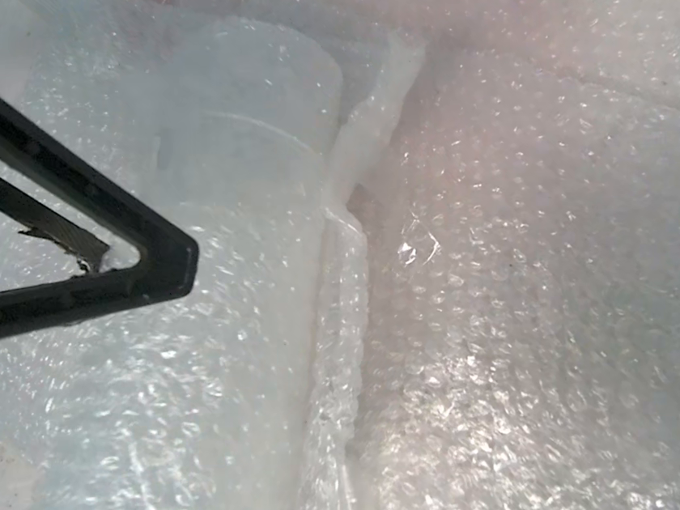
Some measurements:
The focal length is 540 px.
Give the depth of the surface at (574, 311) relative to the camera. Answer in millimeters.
210 mm
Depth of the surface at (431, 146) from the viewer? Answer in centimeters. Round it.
26 cm
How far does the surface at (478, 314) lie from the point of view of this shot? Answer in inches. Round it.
9 in
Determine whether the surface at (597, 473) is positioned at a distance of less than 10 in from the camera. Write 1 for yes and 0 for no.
1
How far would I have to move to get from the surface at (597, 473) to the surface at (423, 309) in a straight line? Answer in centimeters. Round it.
9 cm
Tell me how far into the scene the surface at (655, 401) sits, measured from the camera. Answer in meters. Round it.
0.19 m
